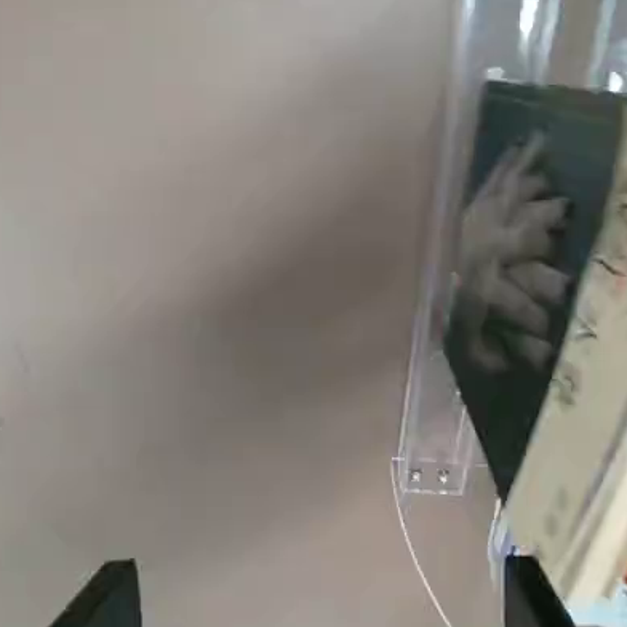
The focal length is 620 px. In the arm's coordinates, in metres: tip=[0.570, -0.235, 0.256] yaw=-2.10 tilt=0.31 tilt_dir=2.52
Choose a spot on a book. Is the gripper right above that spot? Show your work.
Book: pixel (610, 219)
Where the gripper would land: (359, 266)
Offset right in the picture ~ 0.088 m
Offset up in the picture ~ 0.067 m
Picture right, in the arm's axes = (cos(yaw), sin(yaw)) = (cos(-2.10), sin(-2.10)) = (-0.505, -0.863)
Picture up, in the arm's axes = (-sin(yaw), cos(yaw)) = (0.863, -0.505)
Move = offset right * picture right + offset up * picture up = 0.088 * (-0.505, -0.863) + 0.067 * (0.863, -0.505) = (0.013, -0.110) m
New position = tip + move = (0.570, -0.235) + (0.013, -0.110) = (0.583, -0.345) m
Distance to move = sqrt(0.013**2 + (-0.110)**2) = 0.111 m
Lined up (within 0.02 m)? 0.111 >= 0.02, so no
